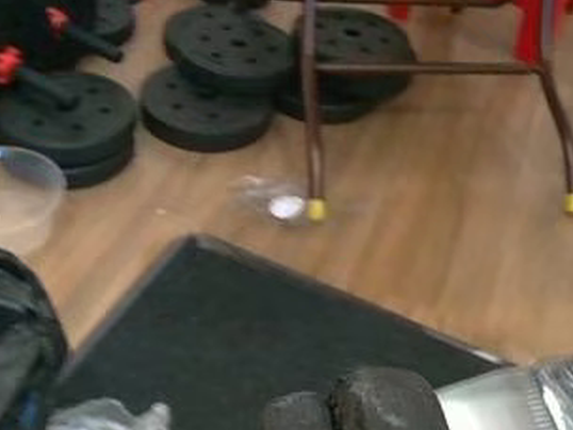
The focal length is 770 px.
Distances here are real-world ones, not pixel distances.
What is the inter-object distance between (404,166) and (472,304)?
288 mm

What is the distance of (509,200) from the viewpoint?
1.20m

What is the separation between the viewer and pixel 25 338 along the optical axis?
24.09 inches

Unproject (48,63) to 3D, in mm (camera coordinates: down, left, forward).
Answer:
(-227, 359, 1189)

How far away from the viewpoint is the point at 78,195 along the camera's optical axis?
107.8 centimetres

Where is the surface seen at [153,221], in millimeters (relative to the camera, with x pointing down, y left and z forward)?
(10, 180, 1052)

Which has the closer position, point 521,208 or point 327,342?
point 327,342

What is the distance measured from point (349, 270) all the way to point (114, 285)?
1.016 ft

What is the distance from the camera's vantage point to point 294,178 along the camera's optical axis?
1165 millimetres

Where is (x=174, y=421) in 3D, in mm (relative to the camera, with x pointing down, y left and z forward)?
(220, 119, 804)

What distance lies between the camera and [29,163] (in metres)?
1.04

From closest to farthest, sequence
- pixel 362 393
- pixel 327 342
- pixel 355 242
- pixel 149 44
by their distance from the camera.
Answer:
1. pixel 362 393
2. pixel 327 342
3. pixel 355 242
4. pixel 149 44

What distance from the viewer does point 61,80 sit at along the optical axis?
3.807 ft

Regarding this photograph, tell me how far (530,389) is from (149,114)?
706 millimetres

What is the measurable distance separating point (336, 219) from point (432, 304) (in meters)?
0.19

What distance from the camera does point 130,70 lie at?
1.35 meters

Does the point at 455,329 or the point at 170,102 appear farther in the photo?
the point at 170,102

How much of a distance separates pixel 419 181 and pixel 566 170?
23.0 centimetres

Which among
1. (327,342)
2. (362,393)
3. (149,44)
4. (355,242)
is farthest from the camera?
(149,44)

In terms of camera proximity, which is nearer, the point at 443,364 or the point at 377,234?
the point at 443,364

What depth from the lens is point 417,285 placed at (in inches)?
40.57

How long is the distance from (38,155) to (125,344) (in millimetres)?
309

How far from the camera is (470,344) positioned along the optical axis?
96.8cm
